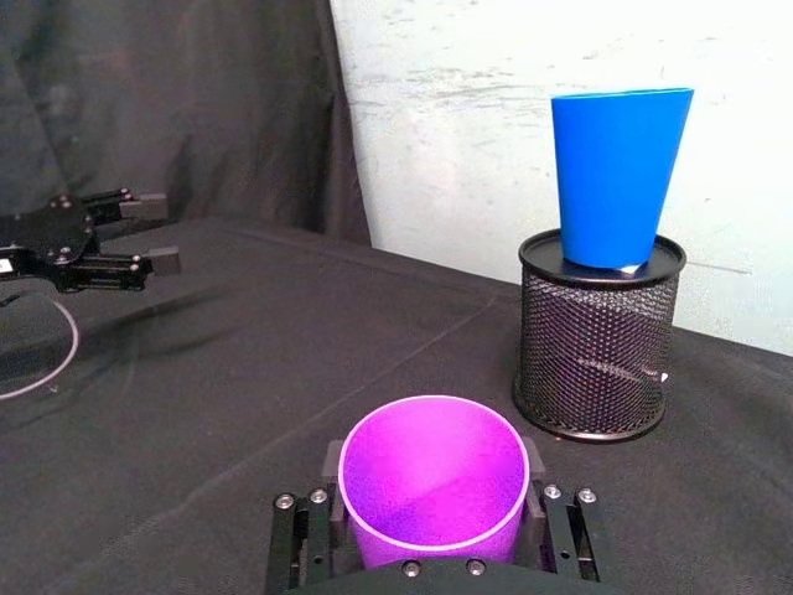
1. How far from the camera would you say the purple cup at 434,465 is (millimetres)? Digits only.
167
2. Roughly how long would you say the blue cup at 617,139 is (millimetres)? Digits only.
84
